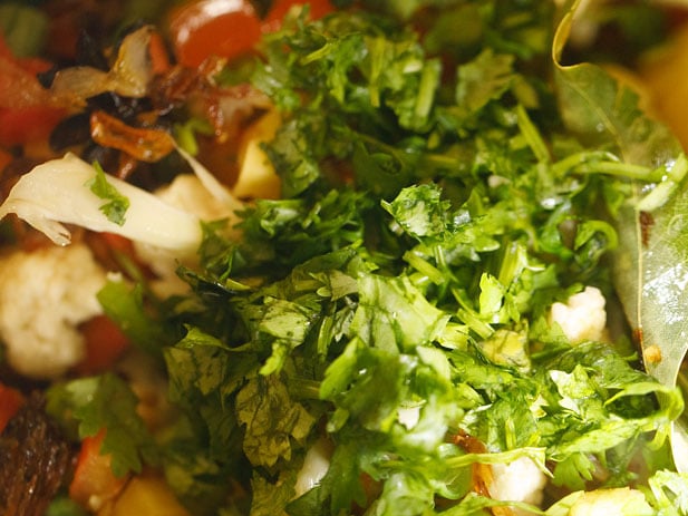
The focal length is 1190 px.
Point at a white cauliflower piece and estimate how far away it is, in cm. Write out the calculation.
Location: (191, 205)
Opposite edges: (154, 291), (202, 179)
Size in pixels = sqrt((202 - 154)^2 + (291 - 179)^2) = 122 px
Real size ≈ 2.0 cm
Depth = focal length * real size / size in pixels = 1190 * 2.0 / 122 = 19.5 cm
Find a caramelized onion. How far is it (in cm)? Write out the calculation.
Location: (131, 138)
Opposite edges: (90, 125), (171, 151)
Size in pixels = sqrt((171 - 90)^2 + (151 - 125)^2) = 85 px
Real size ≈ 1.4 cm
Depth = focal length * real size / size in pixels = 1190 * 1.4 / 85 = 19.6 cm
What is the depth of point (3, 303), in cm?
19.4
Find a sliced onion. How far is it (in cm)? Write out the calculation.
Location: (115, 79)
Opposite edges: (56, 96), (149, 56)
Size in pixels = sqrt((149 - 56)^2 + (96 - 56)^2) = 101 px
Real size ≈ 1.7 cm
Depth = focal length * real size / size in pixels = 1190 * 1.7 / 101 = 20.0 cm
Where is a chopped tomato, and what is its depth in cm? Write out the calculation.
Location: (94, 475)
Opposite edges: (94, 435), (94, 509)
Size in pixels = 509 - 435 = 74 px
Real size ≈ 1.2 cm
Depth = focal length * real size / size in pixels = 1190 * 1.2 / 74 = 19.3 cm
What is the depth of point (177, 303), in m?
0.19
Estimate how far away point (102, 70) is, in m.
0.19
